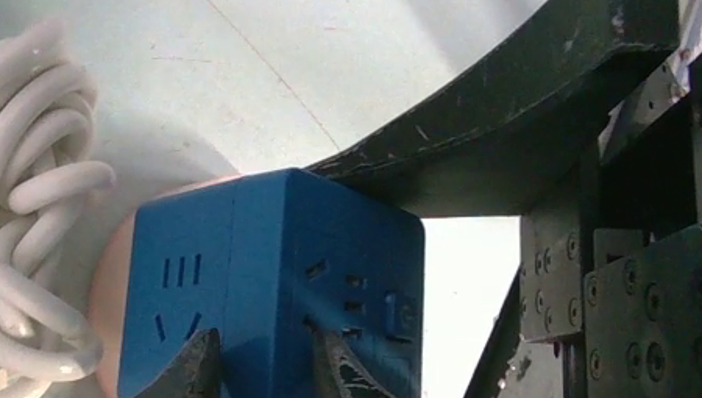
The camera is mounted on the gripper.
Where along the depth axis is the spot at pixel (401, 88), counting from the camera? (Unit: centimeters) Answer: Approximately 33.7 cm.
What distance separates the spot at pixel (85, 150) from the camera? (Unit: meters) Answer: Approximately 0.187 m.
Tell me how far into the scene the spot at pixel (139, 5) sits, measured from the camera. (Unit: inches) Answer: Approximately 9.6 in.
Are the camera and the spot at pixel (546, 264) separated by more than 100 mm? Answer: Yes.
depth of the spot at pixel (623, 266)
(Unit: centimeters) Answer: Approximately 13.1 cm.
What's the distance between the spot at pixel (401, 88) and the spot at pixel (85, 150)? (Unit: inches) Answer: Approximately 7.3 in.
